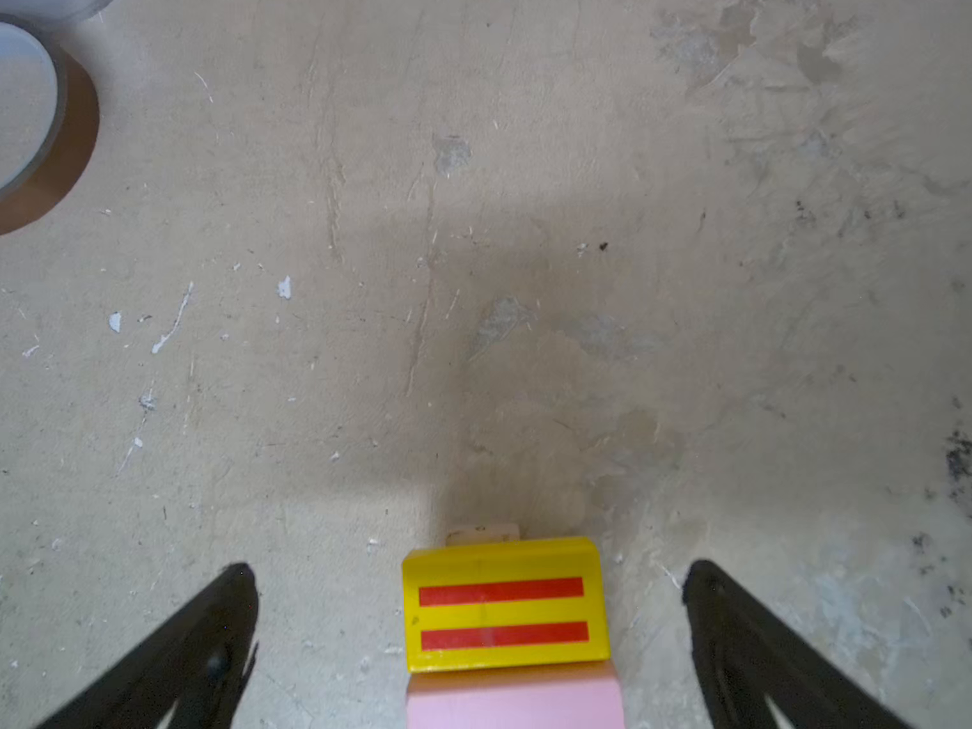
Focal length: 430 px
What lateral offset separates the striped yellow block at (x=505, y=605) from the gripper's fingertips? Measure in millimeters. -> Approximately 12 mm right.
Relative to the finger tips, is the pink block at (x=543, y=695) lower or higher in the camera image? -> The pink block at (x=543, y=695) is lower in the camera image.
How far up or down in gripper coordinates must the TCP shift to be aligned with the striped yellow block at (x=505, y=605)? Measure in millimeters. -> It's 31 mm down in the gripper's frame.
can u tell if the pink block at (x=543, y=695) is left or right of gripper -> Right, that's it.
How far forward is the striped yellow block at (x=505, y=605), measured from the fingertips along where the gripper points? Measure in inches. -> Estimated 0.7 in.
